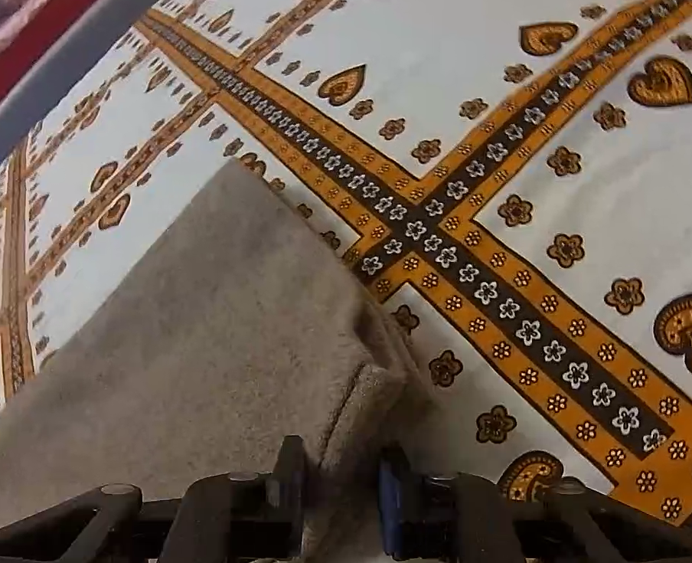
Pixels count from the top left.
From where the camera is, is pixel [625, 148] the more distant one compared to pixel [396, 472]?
Yes.

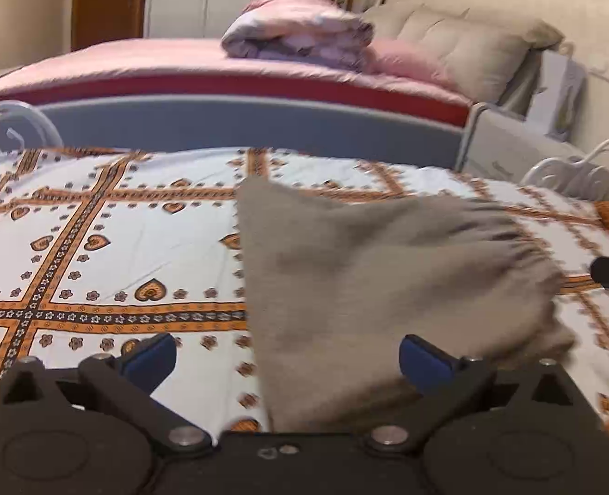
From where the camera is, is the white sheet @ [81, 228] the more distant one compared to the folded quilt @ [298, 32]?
No.

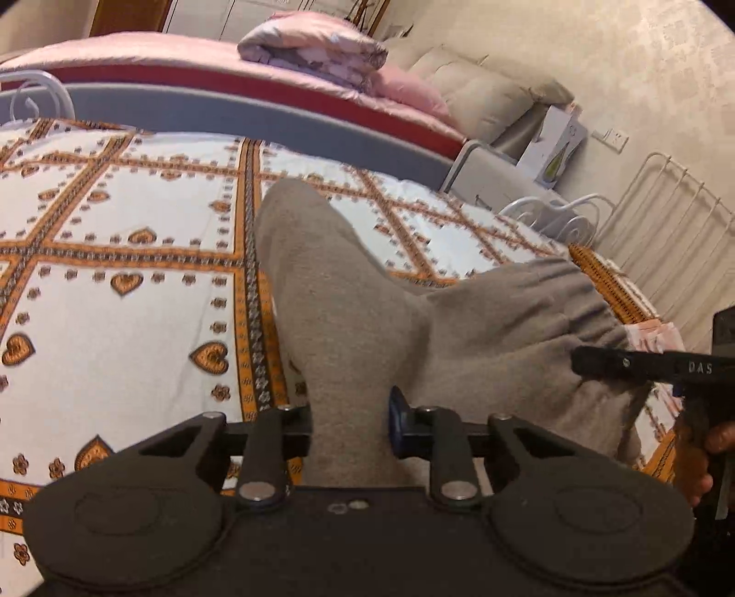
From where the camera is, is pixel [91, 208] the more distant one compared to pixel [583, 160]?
No.

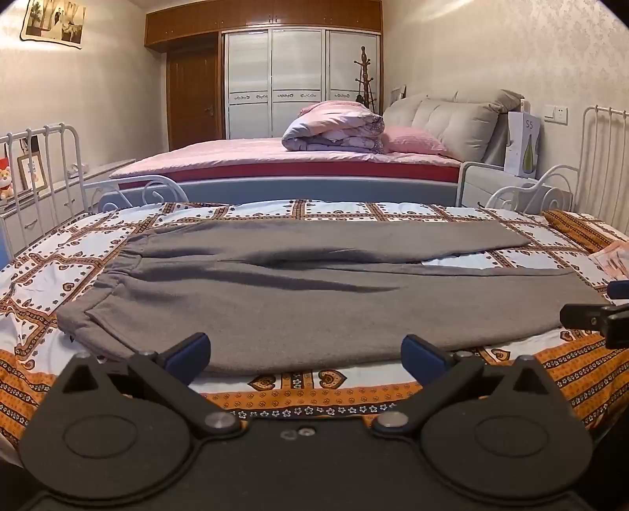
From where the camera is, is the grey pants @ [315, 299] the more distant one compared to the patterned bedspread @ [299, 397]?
Yes.

